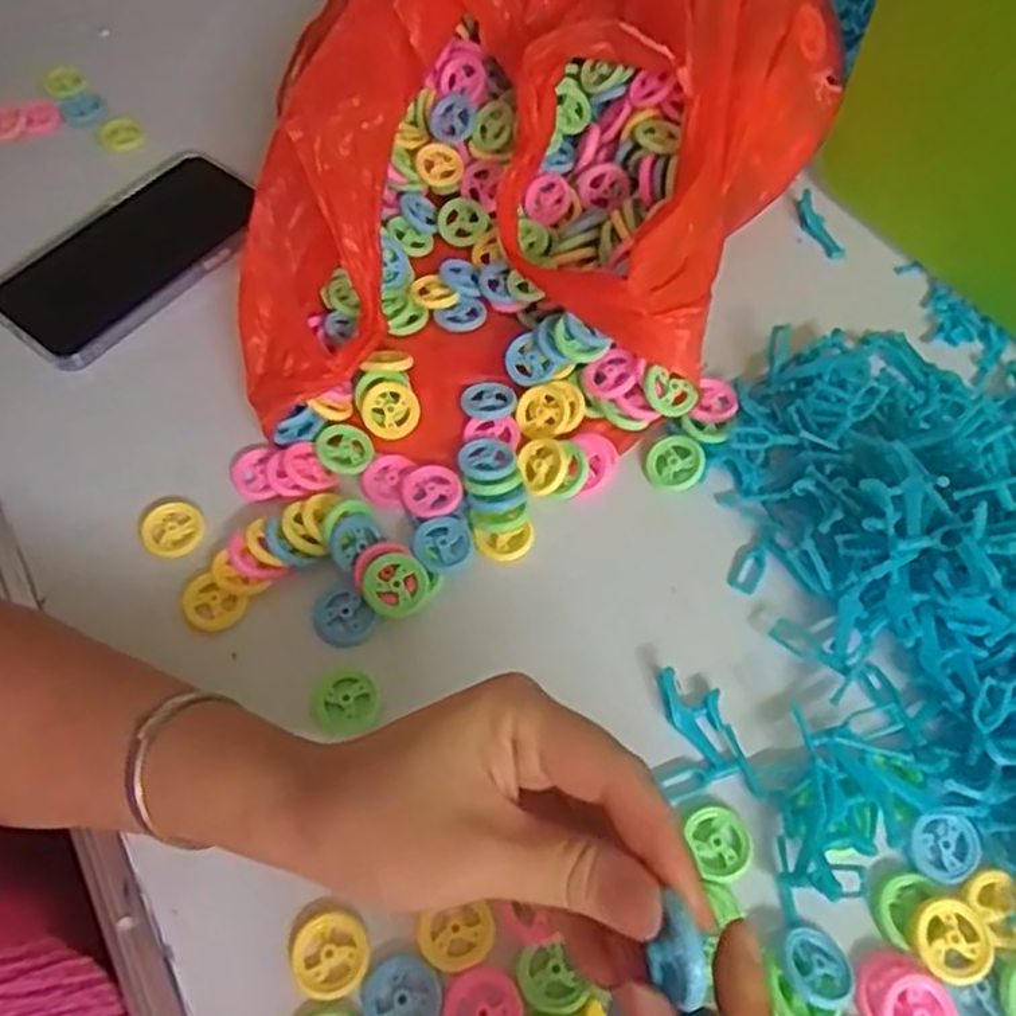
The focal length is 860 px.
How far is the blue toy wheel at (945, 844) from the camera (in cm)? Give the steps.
Edge pixels: (907, 850), (982, 850)
True span ≈ 3.0 cm
Span in the image = 982 - 907 = 75 px
Distance = focal length * true span / span in the image = 860 * 3.0 / 75 = 34.4 cm
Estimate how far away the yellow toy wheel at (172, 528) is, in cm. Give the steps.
Edge pixels: (139, 528), (206, 528)
True span ≈ 3.3 cm
Span in the image = 206 - 139 = 67 px
Distance = focal length * true span / span in the image = 860 * 3.3 / 67 = 42.4 cm
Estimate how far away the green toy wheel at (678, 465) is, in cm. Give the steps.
Edge pixels: (643, 462), (706, 462)
True span ≈ 3.2 cm
Span in the image = 706 - 643 = 63 px
Distance = focal length * true span / span in the image = 860 * 3.2 / 63 = 43.7 cm
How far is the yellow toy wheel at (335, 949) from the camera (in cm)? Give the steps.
Edge pixels: (330, 909), (330, 1001)
True span ≈ 3.5 cm
Span in the image = 1001 - 909 = 92 px
Distance = focal length * true span / span in the image = 860 * 3.5 / 92 = 32.7 cm
